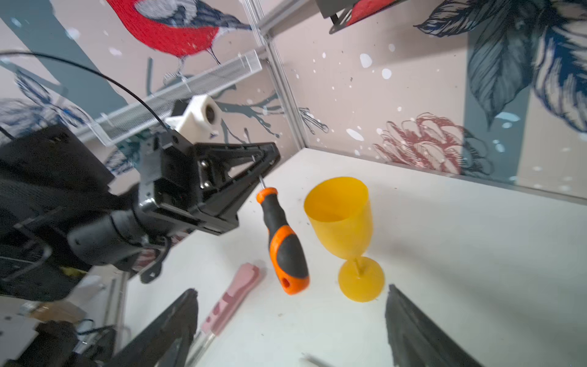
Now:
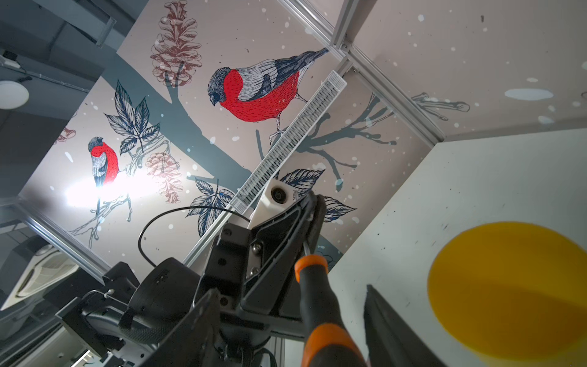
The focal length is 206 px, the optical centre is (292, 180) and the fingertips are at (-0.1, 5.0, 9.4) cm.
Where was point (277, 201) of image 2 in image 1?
[208, 119]
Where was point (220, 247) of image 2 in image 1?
[169, 153]
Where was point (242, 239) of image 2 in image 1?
[184, 150]
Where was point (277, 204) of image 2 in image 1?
[208, 123]
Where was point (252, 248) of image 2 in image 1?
[201, 163]
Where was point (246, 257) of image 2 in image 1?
[194, 169]
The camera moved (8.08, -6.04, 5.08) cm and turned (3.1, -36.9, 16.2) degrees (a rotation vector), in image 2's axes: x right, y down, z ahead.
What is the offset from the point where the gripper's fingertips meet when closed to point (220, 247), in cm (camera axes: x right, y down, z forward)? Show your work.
Same point in image 1: (169, 153)
Lens distortion: small
With the camera's turn undone = (169, 153) rotated by (-3.1, 36.9, -16.2) degrees = (312, 180)
Parallax in x = 312 − 220 = 92 px
Pixels from centre = 312 − 292 = 20 px
Depth = (focal length × move right − pixels from centre × move ahead) ÷ parallax = (206 × 8.08 − 20 × 5.08) ÷ 92 = (1664.48 − 101.6) ÷ 92 = 1562.88 ÷ 92 = 17.0 cm
Right of the camera ≈ -5.9 cm
Down from the camera ≈ 5.2 cm
From the fingertips = (right, down, depth) − fingertips = (-5.9, 5.2, 17.0) − (-0.1, 5.0, 9.4) = (-5.8, 0.2, 7.6) cm
Is that point where the fingertips would close? no
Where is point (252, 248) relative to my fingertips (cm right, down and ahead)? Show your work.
Same point in image 1: (201, 163)
Lens distortion: small
With the camera's turn undone = (201, 163) rotated by (-3.1, 36.9, -16.2) degrees = (339, 181)
Parallax in x = 339 − 252 = 87 px
Pixels from centre = 339 − 292 = 47 px
Depth = (focal length × move right − pixels from centre × move ahead) ÷ parallax = (206 × 8.08 − 47 × 5.08) ÷ 87 = (1664.48 − 238.76) ÷ 87 = 1425.72 ÷ 87 = 16.4 cm
Right of the camera ≈ -3.2 cm
Down from the camera ≈ 5.0 cm
From the fingertips = (right, down, depth) − fingertips = (-3.2, 5.0, 16.4) − (-0.1, 5.0, 9.4) = (-3.1, 0.0, 7.0) cm
Is that point where the fingertips would close? no
